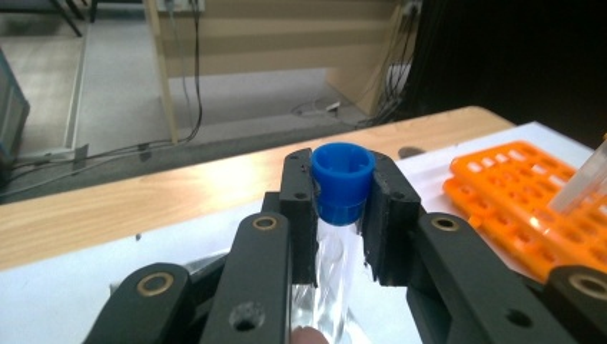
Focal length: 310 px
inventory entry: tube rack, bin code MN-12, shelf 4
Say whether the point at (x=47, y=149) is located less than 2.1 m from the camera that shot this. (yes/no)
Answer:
Yes
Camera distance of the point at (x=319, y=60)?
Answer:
Approximately 1.60 m
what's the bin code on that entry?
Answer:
it's MN-12
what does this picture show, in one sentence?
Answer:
a black gripper holding a blue cap-like piece above a table, with an orange perforated rack off to the right.
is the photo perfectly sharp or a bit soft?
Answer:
soft
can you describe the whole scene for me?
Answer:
a black gripper is holding a round blue plastic piece over a table with a white covering and a wooden edge. an orange rack with holes sits on the right, and some clear plastic or glass items are below the gripper. behind the table there's a grey floor with cables running across it.
